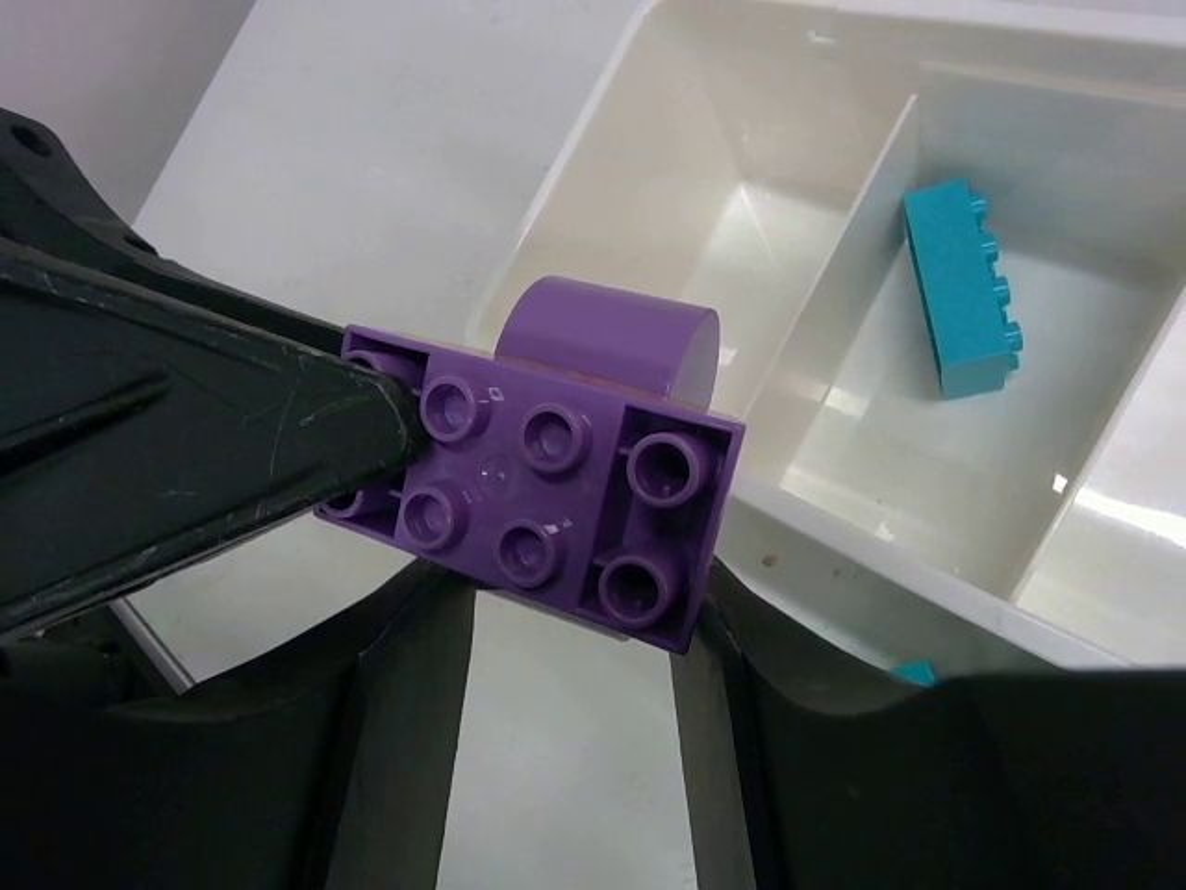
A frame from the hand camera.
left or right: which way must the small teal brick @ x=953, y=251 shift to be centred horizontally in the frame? left
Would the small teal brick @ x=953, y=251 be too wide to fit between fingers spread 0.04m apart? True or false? false
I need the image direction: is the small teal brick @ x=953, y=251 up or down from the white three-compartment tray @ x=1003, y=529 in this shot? up
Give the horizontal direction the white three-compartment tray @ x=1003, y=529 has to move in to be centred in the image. left
